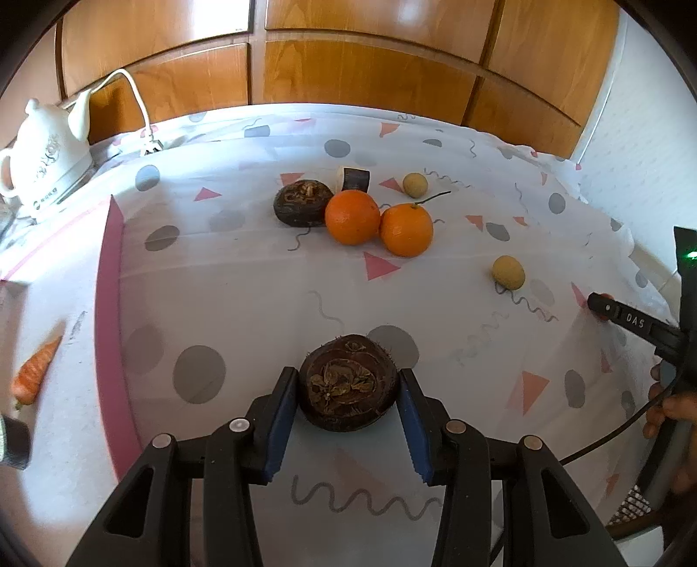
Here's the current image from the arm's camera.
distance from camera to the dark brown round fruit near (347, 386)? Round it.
The picture puts the dark brown round fruit near (347, 386) at a depth of 10 cm.
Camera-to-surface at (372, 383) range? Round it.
The range from the camera to the surface at (372, 383) is 10 cm.
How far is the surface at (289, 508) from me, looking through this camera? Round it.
The picture puts the surface at (289, 508) at a depth of 9 cm.
